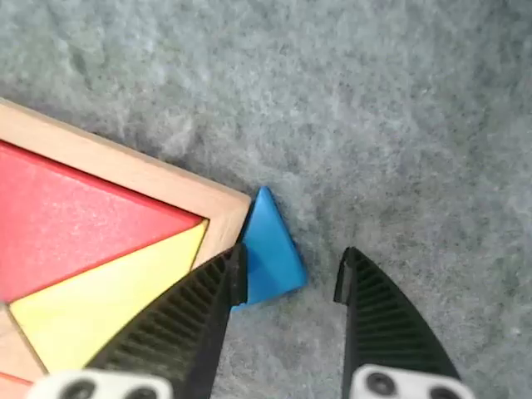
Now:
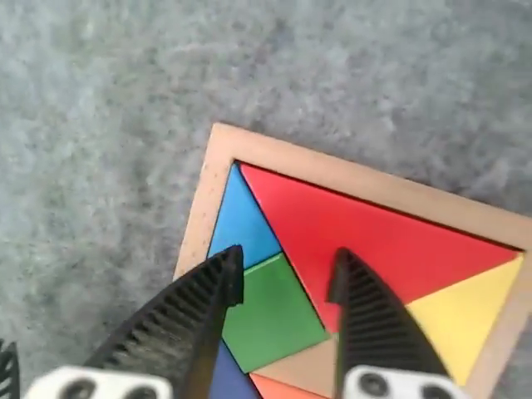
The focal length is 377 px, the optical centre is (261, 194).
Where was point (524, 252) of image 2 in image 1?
[207, 220]
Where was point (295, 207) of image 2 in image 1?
out of view
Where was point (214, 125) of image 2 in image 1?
out of view
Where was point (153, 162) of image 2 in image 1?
out of view
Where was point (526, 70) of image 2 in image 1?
[217, 22]
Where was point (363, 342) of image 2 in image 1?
on the gripper
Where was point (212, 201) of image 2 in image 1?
out of view
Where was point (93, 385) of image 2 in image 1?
on the gripper
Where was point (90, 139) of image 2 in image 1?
out of view
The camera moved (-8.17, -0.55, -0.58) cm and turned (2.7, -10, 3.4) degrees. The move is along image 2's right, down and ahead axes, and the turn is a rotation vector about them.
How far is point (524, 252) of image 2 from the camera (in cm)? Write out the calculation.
Same point in image 1: (207, 220)
Lens distortion: small
Without the rotation = (207, 220) rotated by (-2.7, 10, -3.4) degrees = (275, 239)
Disparity in x = 275 - 524 = -249 px
Pixels from centre = 275 - 261 = 14 px
Depth = (focal length · move right - pixels from centre · move ahead) / disparity = (377 · (-8.17) - 14 · (-0.58)) / (-249) = (-3080.09 - (-8.12)) / (-249) = -3071.97 / (-249) = 12.3 cm
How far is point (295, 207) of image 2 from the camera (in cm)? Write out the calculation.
Same point in image 1: out of view, so can't triangulate
Depth by eye ≈ 13.0 cm
